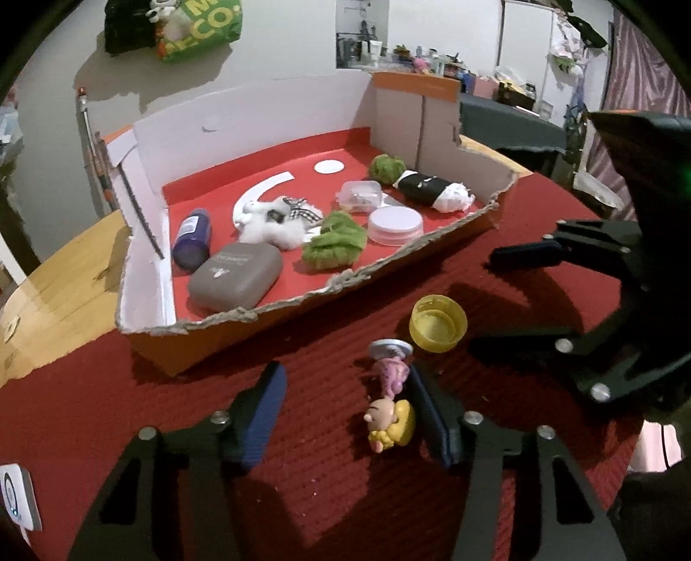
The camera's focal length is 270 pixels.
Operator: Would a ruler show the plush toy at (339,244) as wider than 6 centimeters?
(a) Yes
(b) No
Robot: b
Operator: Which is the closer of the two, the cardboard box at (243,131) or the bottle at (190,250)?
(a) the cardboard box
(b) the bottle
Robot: b
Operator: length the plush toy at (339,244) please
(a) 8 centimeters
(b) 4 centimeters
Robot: b
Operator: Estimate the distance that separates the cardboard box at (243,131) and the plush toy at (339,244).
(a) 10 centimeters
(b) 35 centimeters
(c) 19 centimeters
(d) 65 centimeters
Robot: c
